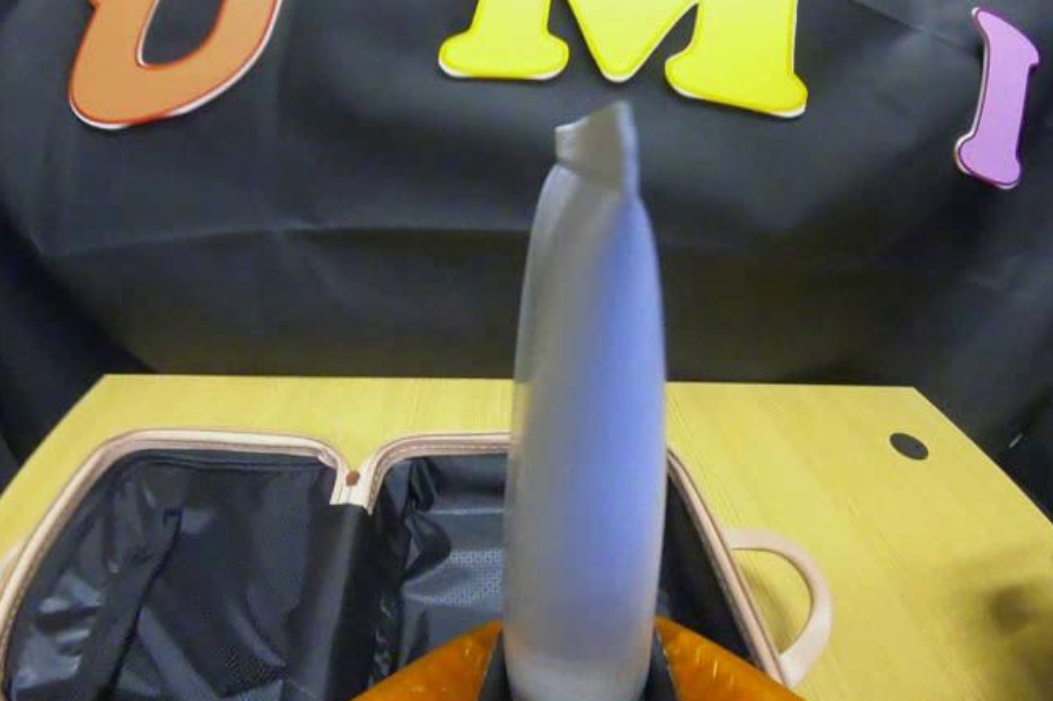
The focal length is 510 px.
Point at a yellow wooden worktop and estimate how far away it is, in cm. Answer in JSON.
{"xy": [946, 578], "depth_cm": 35.1}
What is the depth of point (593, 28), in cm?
32.8
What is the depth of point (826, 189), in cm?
44.3
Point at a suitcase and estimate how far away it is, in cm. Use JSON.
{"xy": [200, 594], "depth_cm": 21.2}
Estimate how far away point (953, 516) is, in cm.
42.1
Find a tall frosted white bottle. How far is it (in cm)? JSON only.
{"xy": [586, 464], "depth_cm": 8.7}
